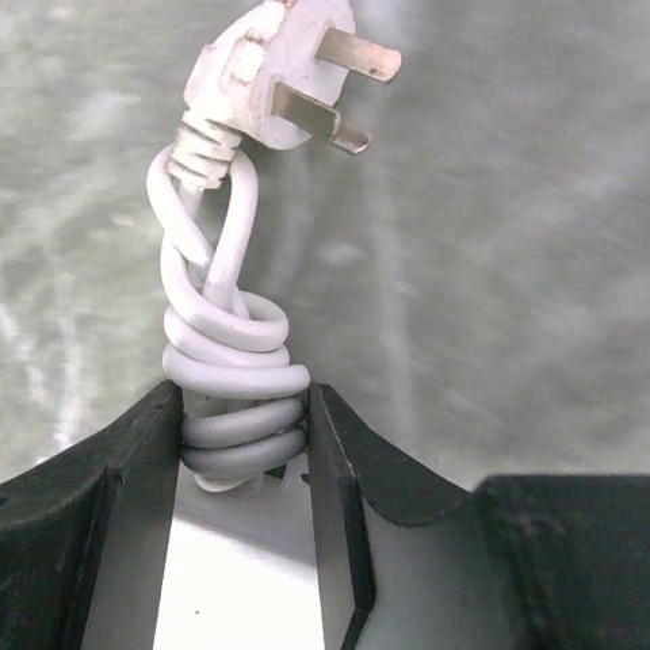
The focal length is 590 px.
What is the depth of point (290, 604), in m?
0.155
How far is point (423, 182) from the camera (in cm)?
13.5
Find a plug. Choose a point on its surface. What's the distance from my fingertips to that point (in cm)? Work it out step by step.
Where the fingertips would meet: pixel (247, 396), depth ≈ 14.9 cm
Plug: pixel (270, 73), depth ≈ 11.5 cm
Ahead = object depth - fingertip depth = 11.5 - 14.9 = -3.4 cm
Right of the fingertips ≈ 0.6 cm
Down from the fingertips ≈ -6.8 cm
Distance = √(ahead² + right² + down²) = √((-3.4)² + 0.6² + (-6.8)²) = 7.6 cm
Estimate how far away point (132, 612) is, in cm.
9.4
